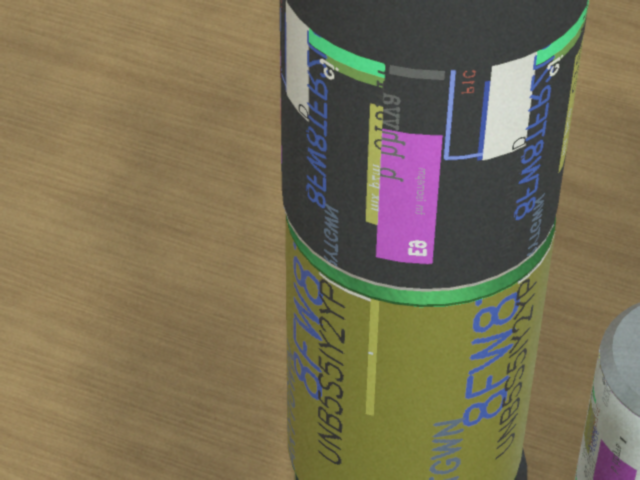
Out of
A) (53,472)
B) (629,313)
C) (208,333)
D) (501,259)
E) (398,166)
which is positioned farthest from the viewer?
(208,333)

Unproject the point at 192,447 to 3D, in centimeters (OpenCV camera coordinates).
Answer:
(-5.5, 8.9, 71.2)

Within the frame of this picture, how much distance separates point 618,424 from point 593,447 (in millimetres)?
28

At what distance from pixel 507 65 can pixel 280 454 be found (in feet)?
1.199

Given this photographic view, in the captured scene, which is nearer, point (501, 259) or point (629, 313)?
point (501, 259)

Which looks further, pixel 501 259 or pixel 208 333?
pixel 208 333

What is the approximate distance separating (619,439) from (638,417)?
0.018 m

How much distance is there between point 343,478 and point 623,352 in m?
0.145

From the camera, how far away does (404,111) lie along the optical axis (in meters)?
0.380

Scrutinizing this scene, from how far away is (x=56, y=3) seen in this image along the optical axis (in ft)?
3.068

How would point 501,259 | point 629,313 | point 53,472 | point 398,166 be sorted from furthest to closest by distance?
point 53,472, point 629,313, point 501,259, point 398,166

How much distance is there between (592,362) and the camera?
0.748 metres

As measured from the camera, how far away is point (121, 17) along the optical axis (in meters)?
0.926

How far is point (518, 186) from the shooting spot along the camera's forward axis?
0.404 m

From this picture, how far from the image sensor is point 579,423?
72.3 centimetres

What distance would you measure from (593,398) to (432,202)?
229 millimetres

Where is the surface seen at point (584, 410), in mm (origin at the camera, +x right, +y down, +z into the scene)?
(116, 75, 728)

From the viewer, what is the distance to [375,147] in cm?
39.0

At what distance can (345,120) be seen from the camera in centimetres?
39.0

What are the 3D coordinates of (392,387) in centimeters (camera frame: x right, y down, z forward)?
(2.0, 4.0, 45.3)

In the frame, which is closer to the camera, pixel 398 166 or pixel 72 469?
pixel 398 166

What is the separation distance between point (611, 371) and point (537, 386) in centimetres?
15.3

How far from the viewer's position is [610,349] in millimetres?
591
